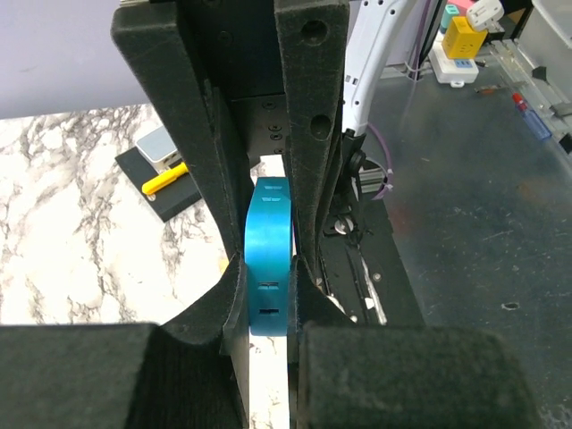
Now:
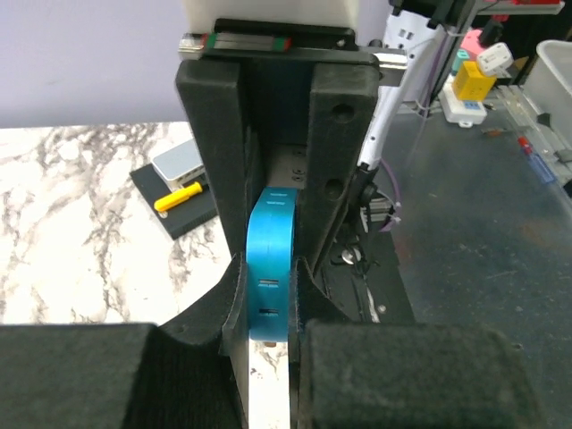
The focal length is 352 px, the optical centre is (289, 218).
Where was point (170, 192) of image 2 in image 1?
[157, 174]
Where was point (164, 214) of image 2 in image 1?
[153, 197]
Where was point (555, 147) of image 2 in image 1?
[551, 102]
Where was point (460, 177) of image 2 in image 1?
[453, 139]
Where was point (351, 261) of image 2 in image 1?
[344, 231]
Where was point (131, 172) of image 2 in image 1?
[117, 157]
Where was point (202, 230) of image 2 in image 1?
[192, 210]
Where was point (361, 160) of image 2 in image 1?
[345, 124]
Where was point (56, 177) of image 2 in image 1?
[42, 167]
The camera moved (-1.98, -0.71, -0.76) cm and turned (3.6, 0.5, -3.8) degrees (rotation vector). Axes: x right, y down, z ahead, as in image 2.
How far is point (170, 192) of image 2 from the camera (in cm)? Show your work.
Match in image 1: (157, 174)
Lens distortion: small
Corrected for the turn = (157, 174) rotated by (-3.6, -0.5, 3.8) degrees = (157, 187)
Disparity in x = 157 - 170 = -13 px
Pixels from centre = 157 - 289 = -132 px
Depth = (focal length * move right - pixels from centre * move ahead) / disparity = (352 * (-1.98) - (-132) * (-0.76)) / (-13) = (-696.96 - 100.32) / (-13) = -797.28 / (-13) = 61.3 cm
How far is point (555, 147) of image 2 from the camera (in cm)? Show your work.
Match in image 1: (551, 102)
Lens distortion: small
Corrected for the turn = (551, 102) rotated by (-3.6, -0.5, 3.8) degrees = (548, 144)
Disparity in x = 548 - 555 = -7 px, too small to triangulate
Depth ≈ 76.1 cm
